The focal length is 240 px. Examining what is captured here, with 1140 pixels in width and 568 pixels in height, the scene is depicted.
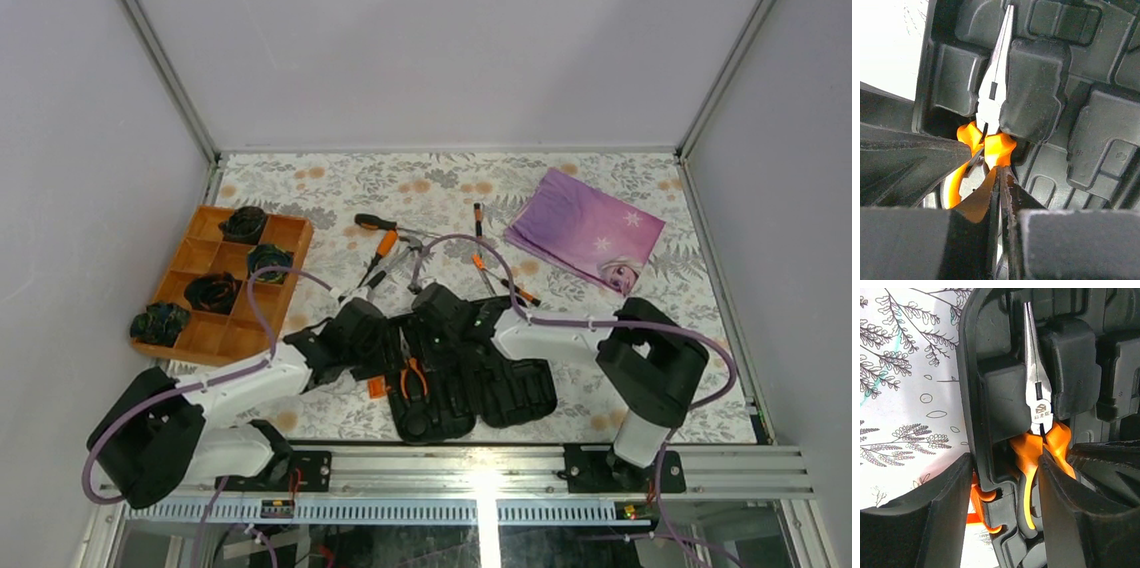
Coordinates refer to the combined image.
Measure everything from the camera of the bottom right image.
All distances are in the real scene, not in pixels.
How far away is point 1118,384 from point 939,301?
116 millimetres

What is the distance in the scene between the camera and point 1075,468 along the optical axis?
0.156 m

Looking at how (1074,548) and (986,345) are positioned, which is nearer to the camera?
(1074,548)

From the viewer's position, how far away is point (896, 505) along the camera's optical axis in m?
0.072

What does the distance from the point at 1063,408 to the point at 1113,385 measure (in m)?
0.040

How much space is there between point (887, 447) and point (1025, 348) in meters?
0.093

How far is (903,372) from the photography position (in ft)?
0.402

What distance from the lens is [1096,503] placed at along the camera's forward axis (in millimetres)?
72

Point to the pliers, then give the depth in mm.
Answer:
(1037, 395), 134 mm

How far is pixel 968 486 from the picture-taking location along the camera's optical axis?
0.132 metres

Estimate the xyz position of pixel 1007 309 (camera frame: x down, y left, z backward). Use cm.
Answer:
(-6.1, -0.4, -12.2)

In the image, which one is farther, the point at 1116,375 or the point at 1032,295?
the point at 1116,375

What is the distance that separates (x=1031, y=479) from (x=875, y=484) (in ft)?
0.309

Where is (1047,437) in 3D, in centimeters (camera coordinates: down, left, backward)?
(0.6, -3.0, -14.9)

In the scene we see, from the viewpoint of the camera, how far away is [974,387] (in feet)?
0.356

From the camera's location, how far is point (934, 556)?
0.243 ft

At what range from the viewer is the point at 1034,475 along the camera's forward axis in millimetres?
158

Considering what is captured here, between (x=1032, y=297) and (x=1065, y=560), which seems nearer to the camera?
(x=1065, y=560)
